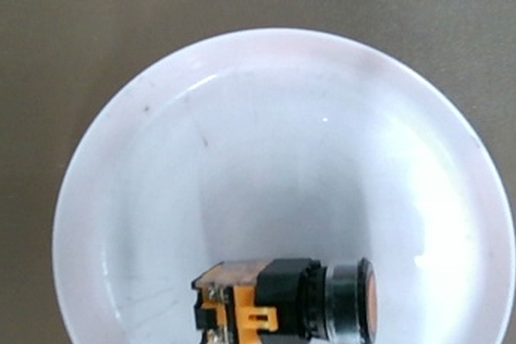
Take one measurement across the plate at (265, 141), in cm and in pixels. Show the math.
Real size ≈ 18.6 cm
Opposite edges: (53, 255), (515, 255)
Size in the image = 515 - 53 = 462 px
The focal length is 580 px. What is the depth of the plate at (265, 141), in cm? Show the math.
Distance = focal length × real size / size in the image = 580 × 18.6 / 462 = 23.4 cm
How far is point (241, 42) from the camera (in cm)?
22.4
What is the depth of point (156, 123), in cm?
24.0
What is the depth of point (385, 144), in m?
0.23
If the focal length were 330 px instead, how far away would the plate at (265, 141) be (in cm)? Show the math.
Distance = focal length × real size / size in the image = 330 × 18.6 / 462 = 13.3 cm
